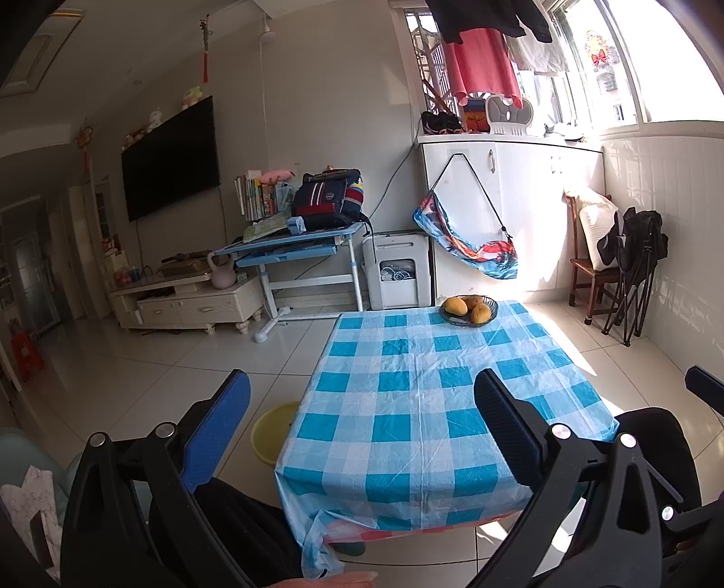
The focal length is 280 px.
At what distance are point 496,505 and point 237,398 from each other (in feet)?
1.306

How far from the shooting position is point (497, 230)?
4.449 ft

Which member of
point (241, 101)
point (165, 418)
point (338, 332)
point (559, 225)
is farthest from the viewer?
point (241, 101)

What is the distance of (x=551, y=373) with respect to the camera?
39.3 centimetres

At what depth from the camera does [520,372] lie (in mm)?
424

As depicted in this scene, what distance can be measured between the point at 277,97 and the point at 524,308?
1806 mm

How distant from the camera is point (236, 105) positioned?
145.9 centimetres

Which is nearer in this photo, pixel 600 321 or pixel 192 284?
pixel 600 321

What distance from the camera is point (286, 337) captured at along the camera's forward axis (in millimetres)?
1580

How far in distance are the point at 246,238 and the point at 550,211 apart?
1706 mm

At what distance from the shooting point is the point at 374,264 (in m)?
1.530

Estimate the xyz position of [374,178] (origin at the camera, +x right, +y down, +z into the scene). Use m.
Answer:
(0.084, -0.698, 1.593)

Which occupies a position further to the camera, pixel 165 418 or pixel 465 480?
pixel 165 418

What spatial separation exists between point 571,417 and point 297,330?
153.1 centimetres

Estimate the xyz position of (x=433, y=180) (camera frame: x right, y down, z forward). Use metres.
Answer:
(0.379, -0.588, 1.330)

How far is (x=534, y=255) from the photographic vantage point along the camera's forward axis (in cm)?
137.7

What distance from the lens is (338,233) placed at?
47.38 inches

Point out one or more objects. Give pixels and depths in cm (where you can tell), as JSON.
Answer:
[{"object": "yellow basin", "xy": [272, 430], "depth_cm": 66.2}, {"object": "white appliance", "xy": [398, 272], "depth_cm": 156.3}, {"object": "TV cabinet", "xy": [190, 303], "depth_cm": 165.5}, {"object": "blue desk", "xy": [294, 244]}, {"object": "wooden chair", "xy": [593, 272], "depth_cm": 108.1}]
